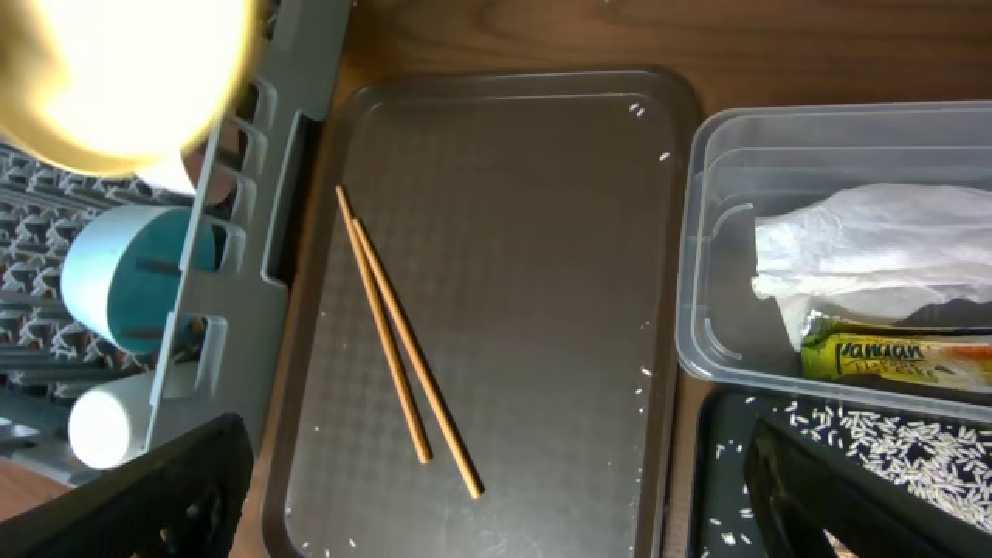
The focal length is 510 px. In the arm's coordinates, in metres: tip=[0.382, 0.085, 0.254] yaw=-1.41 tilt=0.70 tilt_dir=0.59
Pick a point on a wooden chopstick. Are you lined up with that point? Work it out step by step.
Wooden chopstick: at (414, 425)
Going straight down, the gripper lands at: (621, 401)
Gap right in the picture: about -0.150 m
Gap up in the picture: about -0.020 m
Picture right, in the arm's axes = (cos(yaw), sin(yaw)) = (cos(-1.41), sin(-1.41)) = (0.160, -0.987)
Picture up, in the arm's axes = (-sin(yaw), cos(yaw)) = (0.987, 0.160)
Move = gap right * picture right + gap up * picture up = -0.150 * (0.160, -0.987) + (-0.020) * (0.987, 0.160) = (-0.044, 0.145) m
New position = tip + move = (0.382, 0.085) + (-0.044, 0.145) = (0.338, 0.230) m
Distance to move = sqrt((-0.044)^2 + 0.145^2) = 0.152 m
Lined up (within 0.02 m)? 0.152 >= 0.02, so no
